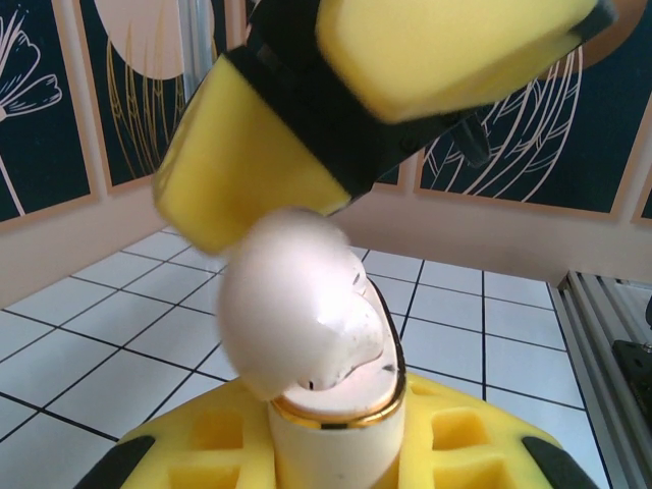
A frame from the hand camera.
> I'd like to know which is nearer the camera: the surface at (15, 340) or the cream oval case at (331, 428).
The cream oval case at (331, 428)
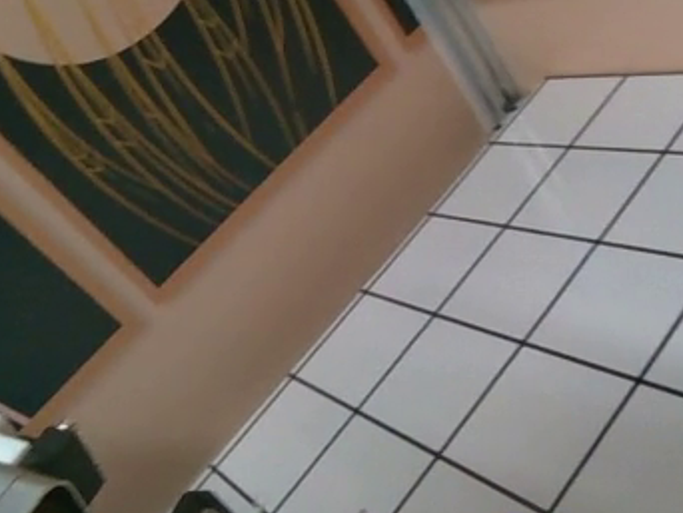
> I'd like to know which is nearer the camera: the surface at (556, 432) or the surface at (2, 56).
The surface at (556, 432)
